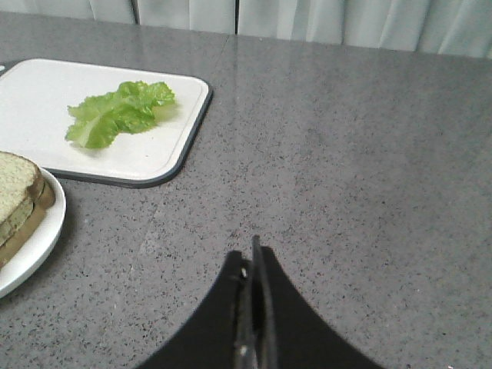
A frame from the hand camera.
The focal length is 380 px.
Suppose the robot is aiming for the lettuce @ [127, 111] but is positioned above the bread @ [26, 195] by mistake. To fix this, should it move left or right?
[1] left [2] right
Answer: 2
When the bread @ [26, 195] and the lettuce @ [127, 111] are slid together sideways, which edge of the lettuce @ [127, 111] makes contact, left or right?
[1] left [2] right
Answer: 1
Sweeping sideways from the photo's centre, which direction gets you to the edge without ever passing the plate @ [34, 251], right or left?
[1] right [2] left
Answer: 1
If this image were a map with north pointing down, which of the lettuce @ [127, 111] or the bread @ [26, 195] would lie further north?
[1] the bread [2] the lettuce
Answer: 1
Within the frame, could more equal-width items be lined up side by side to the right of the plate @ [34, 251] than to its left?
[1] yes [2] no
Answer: 1
